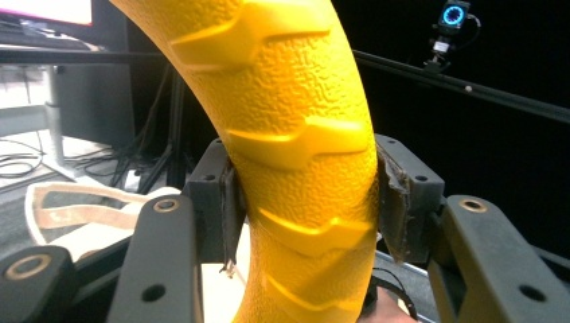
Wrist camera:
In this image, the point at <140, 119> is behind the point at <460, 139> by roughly 66 centimetres.
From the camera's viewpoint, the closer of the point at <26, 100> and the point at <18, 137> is the point at <26, 100>.
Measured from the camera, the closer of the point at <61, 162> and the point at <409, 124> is the point at <409, 124>.
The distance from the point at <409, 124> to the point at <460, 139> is 19 centimetres.
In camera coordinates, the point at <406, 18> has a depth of 103 centimetres.
